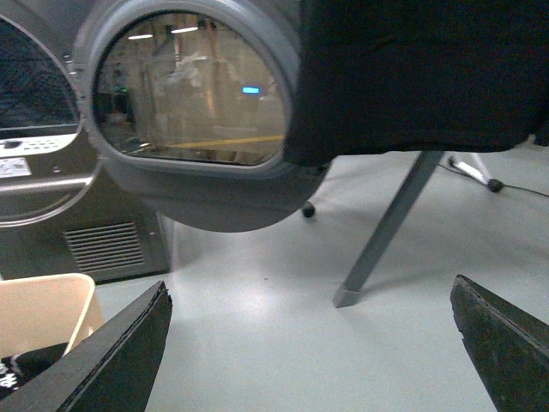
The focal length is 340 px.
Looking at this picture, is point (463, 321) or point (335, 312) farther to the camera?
point (335, 312)

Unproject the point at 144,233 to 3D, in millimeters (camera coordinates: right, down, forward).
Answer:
(-320, 58, 836)

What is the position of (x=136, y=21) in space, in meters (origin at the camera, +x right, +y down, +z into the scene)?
(-0.187, -0.256, 0.458)

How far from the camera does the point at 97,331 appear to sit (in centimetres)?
7.5

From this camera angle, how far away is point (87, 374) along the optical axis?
64 millimetres

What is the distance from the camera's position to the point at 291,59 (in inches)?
17.21

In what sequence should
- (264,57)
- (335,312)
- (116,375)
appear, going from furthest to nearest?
(335,312) > (264,57) > (116,375)

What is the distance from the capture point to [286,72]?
436mm

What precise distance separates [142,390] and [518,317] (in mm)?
92

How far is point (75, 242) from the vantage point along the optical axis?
2.638 ft

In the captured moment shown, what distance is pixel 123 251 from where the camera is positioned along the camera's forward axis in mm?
843

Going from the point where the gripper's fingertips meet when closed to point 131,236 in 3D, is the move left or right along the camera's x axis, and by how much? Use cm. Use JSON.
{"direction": "left", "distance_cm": 35.6}

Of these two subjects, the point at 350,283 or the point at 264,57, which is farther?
the point at 350,283

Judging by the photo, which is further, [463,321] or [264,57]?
[264,57]

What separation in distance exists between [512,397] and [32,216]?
90.5cm

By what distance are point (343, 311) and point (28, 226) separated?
743 millimetres

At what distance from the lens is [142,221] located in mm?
818

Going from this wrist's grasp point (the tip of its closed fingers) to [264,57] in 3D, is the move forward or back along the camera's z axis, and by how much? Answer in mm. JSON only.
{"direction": "forward", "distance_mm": 339}

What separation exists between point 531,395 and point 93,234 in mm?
877

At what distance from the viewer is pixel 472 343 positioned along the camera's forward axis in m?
0.089

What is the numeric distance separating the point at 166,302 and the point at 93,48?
1.651ft

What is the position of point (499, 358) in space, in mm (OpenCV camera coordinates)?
(53, 35, 80)

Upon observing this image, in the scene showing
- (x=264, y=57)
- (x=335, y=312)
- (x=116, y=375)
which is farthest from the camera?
(x=335, y=312)

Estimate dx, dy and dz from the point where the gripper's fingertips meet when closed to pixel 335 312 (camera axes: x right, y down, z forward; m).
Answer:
(0.136, 0.220, 0.704)

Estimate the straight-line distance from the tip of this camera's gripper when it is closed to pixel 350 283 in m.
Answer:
0.748

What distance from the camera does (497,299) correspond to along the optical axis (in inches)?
3.34

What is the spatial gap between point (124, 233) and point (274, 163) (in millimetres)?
479
